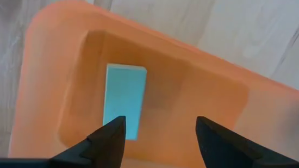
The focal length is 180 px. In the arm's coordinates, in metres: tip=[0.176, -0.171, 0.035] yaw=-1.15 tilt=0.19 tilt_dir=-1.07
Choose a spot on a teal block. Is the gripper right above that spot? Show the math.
Teal block: pixel (126, 101)
Going straight down, the gripper lands at: (148, 96)
Offset right in the picture ≈ -0.021 m
Offset up in the picture ≈ 0.004 m
Picture right, in the arm's axes = (cos(yaw), sin(yaw)) = (cos(-1.15), sin(-1.15)) = (0.408, -0.913)
Picture up, in the arm's axes = (-sin(yaw), cos(yaw)) = (0.913, 0.408)
Move = offset right × picture right + offset up × picture up = -0.021 × (0.408, -0.913) + 0.004 × (0.913, 0.408) = (-0.005, 0.021) m
Goal = tip + move = (0.176, -0.171) + (-0.005, 0.021) = (0.171, -0.150) m
Distance to move = √((-0.005)² + 0.021²) = 0.022 m
Lined up (within 0.02 m)? 0.022 ≥ 0.02, so no
